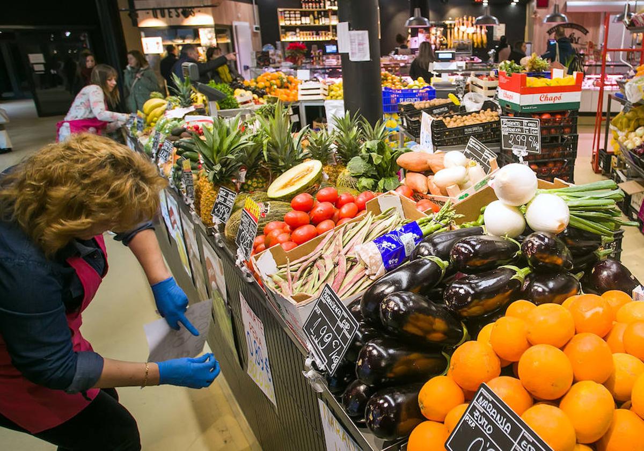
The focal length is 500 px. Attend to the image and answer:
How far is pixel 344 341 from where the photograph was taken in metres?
1.17

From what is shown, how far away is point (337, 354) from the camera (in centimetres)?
118

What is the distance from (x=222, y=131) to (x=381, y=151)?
0.87 meters

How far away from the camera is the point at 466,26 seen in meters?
15.6

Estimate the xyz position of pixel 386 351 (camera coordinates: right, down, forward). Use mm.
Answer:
(142, 279, 1116)

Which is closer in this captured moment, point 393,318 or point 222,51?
point 393,318

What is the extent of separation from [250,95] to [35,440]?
4437mm

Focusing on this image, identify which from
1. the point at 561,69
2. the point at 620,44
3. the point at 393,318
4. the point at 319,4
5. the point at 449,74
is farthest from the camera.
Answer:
the point at 319,4

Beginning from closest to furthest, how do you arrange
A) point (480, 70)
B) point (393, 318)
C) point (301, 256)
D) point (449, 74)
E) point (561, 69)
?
point (393, 318)
point (301, 256)
point (561, 69)
point (449, 74)
point (480, 70)

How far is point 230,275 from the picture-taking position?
7.52ft

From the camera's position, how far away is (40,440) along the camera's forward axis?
9.54 ft

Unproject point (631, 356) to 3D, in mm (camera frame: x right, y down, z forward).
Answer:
(587, 248, 955)

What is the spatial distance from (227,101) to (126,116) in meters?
1.91

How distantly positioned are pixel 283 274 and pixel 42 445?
213 centimetres

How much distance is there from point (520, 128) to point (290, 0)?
15.8m

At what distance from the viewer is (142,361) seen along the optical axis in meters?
3.59

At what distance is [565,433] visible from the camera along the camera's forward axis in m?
0.82

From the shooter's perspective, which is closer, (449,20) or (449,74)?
(449,74)

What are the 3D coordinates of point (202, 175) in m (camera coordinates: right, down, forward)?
(-0.67, -0.28, 2.83)

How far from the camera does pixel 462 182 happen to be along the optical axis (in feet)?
7.11

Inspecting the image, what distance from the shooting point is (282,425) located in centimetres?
206

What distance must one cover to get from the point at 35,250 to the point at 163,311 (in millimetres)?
795

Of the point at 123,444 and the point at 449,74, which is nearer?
the point at 123,444
